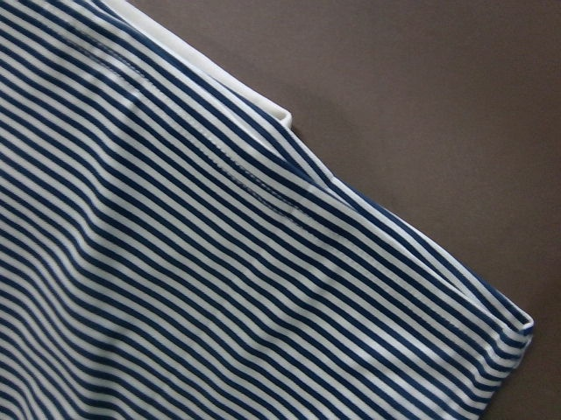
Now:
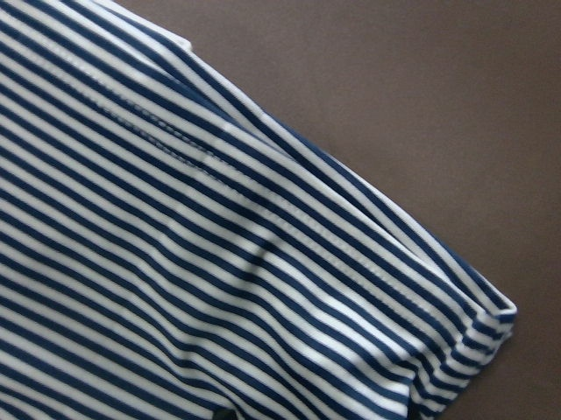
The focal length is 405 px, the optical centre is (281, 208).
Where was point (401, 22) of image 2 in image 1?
[450, 102]
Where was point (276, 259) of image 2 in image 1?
[340, 286]
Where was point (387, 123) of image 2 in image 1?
[432, 184]
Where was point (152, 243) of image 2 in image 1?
[246, 265]
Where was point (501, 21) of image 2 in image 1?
[534, 105]
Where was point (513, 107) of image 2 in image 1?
[536, 176]
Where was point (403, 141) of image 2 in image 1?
[443, 198]
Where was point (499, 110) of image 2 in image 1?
[524, 178]
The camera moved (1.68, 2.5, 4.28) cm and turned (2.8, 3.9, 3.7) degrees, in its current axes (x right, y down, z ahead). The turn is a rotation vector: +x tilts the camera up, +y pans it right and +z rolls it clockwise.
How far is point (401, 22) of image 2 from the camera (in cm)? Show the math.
In image 1: (450, 102)
Lens distortion: small
Corrected for the turn = (450, 102) rotated by (-2.8, -3.9, -3.7) degrees = (410, 116)
Parallax in y = 116 - 22 = 94 px
Pixels from centre = 116 - 208 = -92 px
Depth = (focal length * move down - pixels from centre * move ahead) / parallax = (405 * 2.5 - (-92) * 4.28) / 94 = (1012.5 - (-393.76)) / 94 = 1406.26 / 94 = 15.0 cm
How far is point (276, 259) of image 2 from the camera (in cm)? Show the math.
In image 1: (340, 286)
Lens distortion: small
Corrected for the turn = (340, 286) rotated by (-2.8, -3.9, -3.7) degrees = (318, 303)
Parallax in y = 303 - 259 = 44 px
Pixels from centre = 303 - 208 = 95 px
Depth = (focal length * move down - pixels from centre * move ahead) / parallax = (405 * 2.5 - 95 * 4.28) / 44 = (1012.5 - 406.6) / 44 = 605.9 / 44 = 13.8 cm
